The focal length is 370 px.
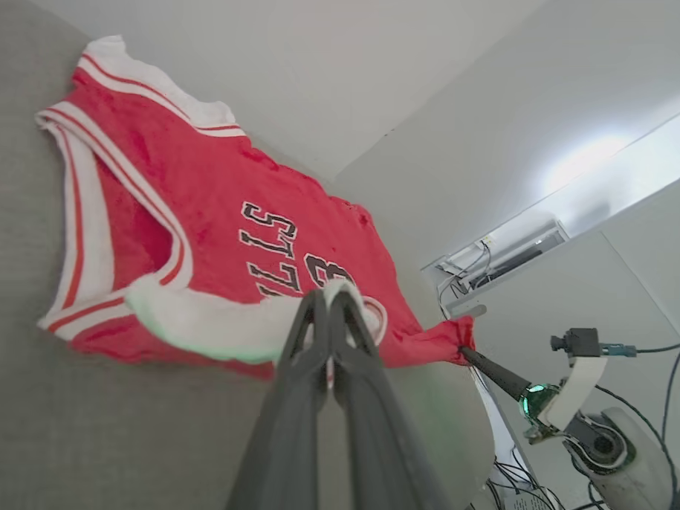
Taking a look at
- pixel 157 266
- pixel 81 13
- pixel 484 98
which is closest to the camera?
pixel 157 266

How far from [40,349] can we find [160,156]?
0.174 metres

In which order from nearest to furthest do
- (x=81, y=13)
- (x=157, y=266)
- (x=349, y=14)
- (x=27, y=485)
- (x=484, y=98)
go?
(x=27, y=485)
(x=157, y=266)
(x=81, y=13)
(x=349, y=14)
(x=484, y=98)

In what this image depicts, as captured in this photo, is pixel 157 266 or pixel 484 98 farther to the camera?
pixel 484 98

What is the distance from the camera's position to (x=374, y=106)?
684 millimetres

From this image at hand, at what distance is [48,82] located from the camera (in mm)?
239

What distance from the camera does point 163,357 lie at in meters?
0.199

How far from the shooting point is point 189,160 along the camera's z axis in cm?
30.9

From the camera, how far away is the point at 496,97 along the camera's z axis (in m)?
0.760

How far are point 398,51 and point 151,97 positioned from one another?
44.2cm

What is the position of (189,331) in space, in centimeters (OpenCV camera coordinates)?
(-5.9, 3.0, 14.4)

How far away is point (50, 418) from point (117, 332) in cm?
4.5

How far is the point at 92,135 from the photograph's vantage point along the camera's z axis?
0.235 meters

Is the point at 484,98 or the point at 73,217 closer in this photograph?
the point at 73,217

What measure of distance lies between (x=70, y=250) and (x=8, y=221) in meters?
0.031

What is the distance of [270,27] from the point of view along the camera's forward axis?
504mm

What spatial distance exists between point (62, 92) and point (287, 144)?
469 millimetres

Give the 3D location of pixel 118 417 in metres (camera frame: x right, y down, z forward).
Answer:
(-0.105, 0.077, 0.171)

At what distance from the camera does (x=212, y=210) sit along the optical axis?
302mm

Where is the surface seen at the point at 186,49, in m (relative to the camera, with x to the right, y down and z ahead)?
(-0.213, -0.286, 0.486)

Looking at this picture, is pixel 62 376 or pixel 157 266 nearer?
pixel 62 376

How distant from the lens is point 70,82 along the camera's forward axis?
254mm

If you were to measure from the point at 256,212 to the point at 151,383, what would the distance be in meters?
0.197
